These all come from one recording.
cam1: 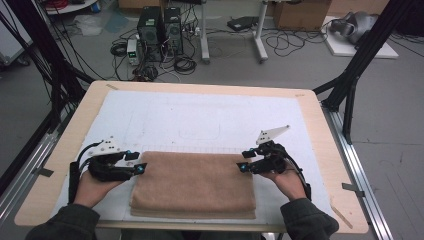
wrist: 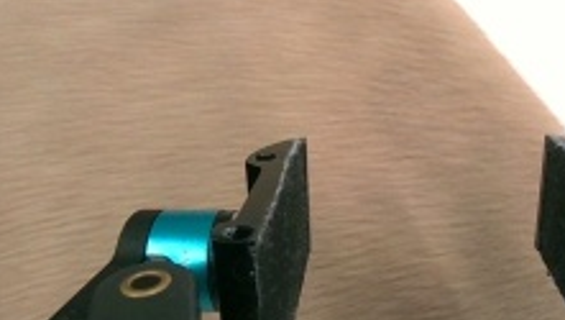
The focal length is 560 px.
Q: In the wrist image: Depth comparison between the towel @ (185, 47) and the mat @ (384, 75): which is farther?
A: The towel.
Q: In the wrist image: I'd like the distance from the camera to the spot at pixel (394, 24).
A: About 7.8 in.
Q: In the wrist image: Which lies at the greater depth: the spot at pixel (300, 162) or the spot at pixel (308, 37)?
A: Looks like the spot at pixel (308, 37).
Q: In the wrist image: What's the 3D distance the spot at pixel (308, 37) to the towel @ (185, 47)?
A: Roughly 1.9 in in a straight line.
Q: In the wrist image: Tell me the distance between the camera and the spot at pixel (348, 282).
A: The camera is 5.8 in from the spot at pixel (348, 282).
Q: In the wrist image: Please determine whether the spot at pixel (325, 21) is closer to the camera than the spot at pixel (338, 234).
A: No.
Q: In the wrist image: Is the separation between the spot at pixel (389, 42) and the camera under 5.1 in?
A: No.
